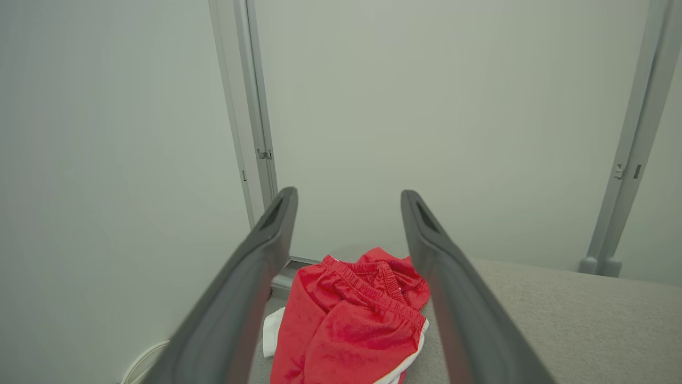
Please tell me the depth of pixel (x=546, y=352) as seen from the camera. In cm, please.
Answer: That's 27.5 centimetres.
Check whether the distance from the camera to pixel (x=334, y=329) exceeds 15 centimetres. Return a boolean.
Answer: True
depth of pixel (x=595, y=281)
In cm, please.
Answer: I'd estimate 37.5 centimetres.
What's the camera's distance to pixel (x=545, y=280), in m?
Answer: Pixel (x=545, y=280) sits about 0.385 metres away.
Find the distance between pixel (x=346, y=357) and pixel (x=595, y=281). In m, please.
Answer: Straight line: 0.404 metres.
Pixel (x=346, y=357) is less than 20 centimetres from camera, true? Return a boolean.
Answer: False
